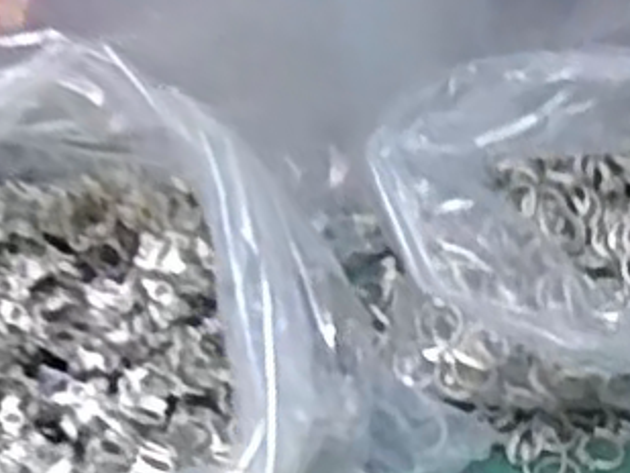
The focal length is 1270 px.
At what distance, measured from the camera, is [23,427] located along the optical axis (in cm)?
48.0

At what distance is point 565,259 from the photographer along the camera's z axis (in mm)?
526

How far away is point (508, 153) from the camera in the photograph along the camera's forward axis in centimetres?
57.0

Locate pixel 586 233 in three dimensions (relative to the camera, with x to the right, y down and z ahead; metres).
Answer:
(0.117, -0.002, 0.543)

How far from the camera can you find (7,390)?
483 mm

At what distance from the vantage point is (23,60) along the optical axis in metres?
0.446

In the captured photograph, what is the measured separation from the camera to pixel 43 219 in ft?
1.684

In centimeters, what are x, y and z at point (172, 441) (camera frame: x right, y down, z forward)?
(-5.0, 7.4, 47.2)

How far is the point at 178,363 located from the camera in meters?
0.486

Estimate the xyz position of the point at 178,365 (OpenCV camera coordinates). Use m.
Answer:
(-0.049, 0.048, 0.486)

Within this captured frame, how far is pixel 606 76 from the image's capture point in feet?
1.579

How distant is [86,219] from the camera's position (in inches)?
20.51

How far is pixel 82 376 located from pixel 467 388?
158 millimetres
